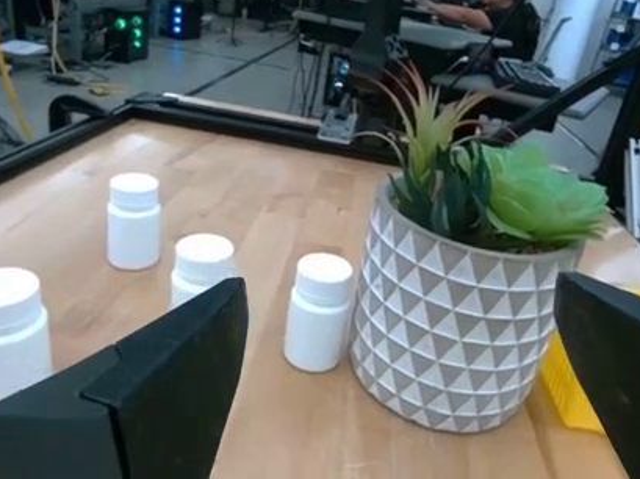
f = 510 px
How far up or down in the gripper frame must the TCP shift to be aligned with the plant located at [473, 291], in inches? down by 3.1
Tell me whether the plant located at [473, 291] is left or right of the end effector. right
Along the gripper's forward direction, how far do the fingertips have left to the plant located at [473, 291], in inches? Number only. 5.5
